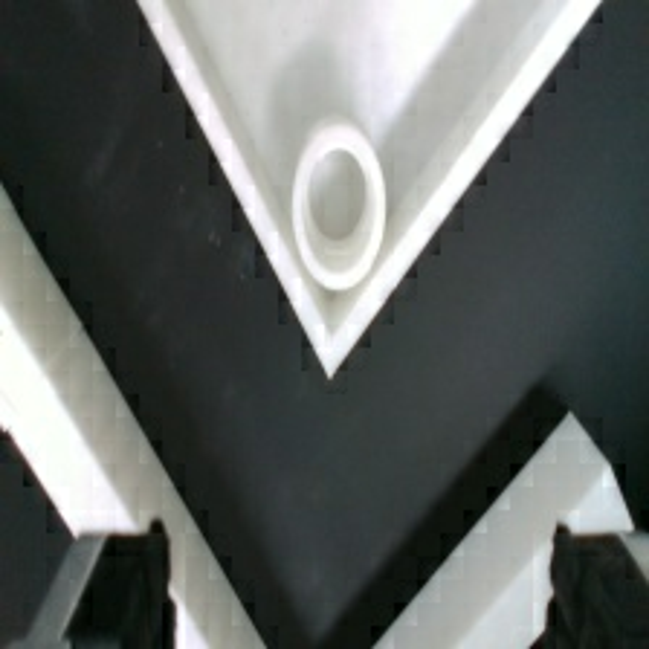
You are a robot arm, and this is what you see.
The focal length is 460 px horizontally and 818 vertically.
Please tell me the depth of the panel at (436,88) as seen from the camera. If something is missing from the image, reply N/A.
7.0 in
